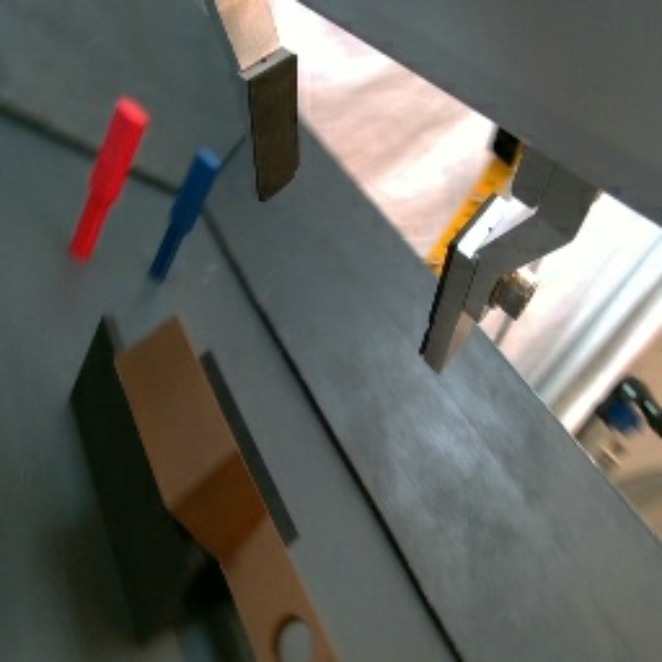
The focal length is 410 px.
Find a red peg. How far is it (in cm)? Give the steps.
Position in the image: (130, 120)
Opposite edges: (92, 174), (120, 185)
Apparent size = √((120 − 92)² + (185 − 174)²) = 30 px
Physical size ≈ 2.1 cm
Distance from the camera = focal length × physical size ÷ apparent size = 410 × 2.1 ÷ 30 = 28.7 cm
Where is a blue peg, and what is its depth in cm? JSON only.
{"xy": [205, 166], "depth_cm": 34.4}
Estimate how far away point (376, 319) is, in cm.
46.7
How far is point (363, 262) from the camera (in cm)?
50.6
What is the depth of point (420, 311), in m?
0.473
